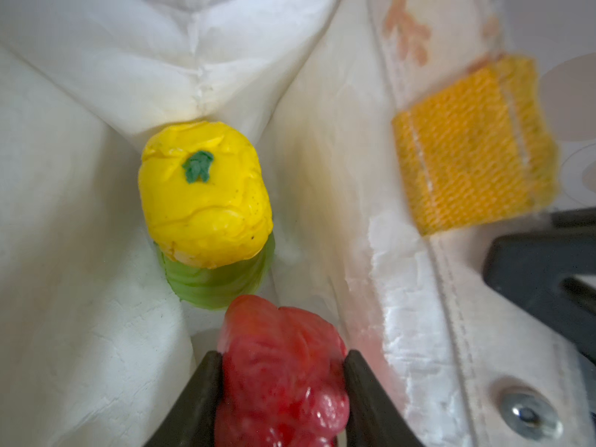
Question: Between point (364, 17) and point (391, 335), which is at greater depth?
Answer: Point (391, 335).

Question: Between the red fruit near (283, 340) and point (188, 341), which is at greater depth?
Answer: Point (188, 341).

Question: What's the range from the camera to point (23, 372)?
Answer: Roughly 8.4 centimeters.

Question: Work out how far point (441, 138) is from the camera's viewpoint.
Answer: Roughly 7.7 centimeters.

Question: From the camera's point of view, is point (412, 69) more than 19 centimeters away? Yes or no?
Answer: No.

